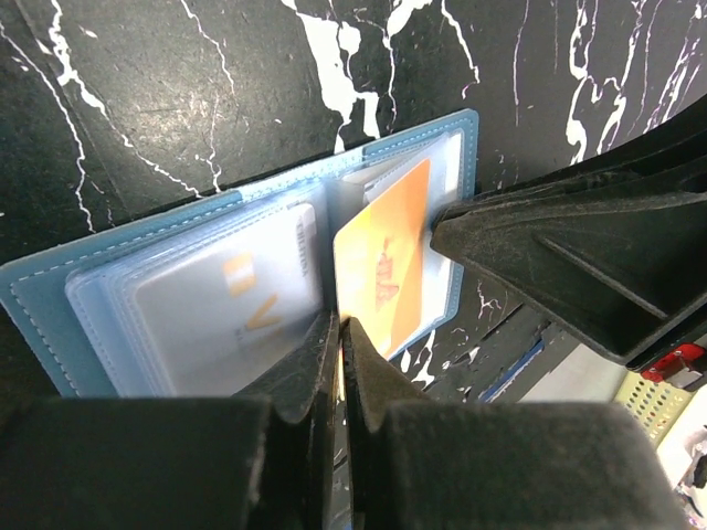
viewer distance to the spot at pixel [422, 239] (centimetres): 16.7
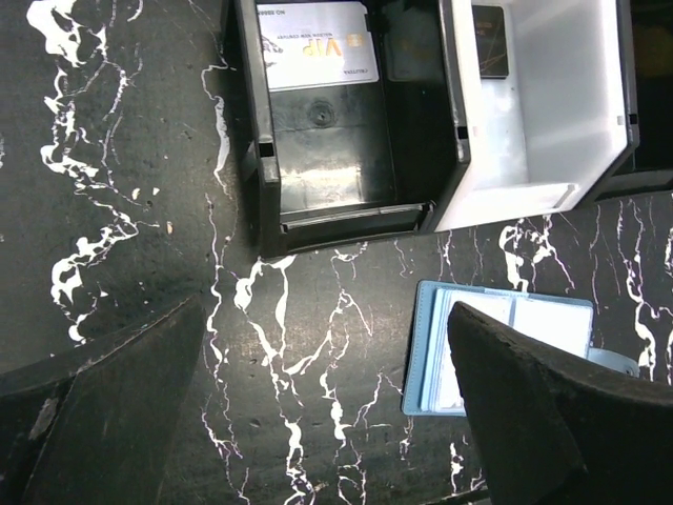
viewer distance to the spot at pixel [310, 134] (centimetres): 28.3
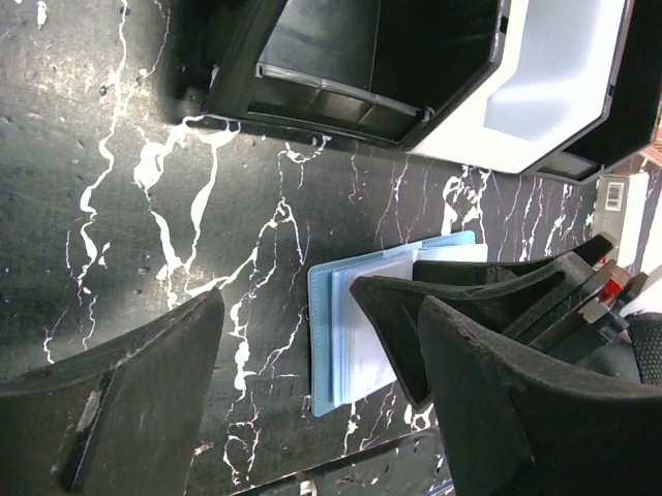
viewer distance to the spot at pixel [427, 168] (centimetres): 28.7
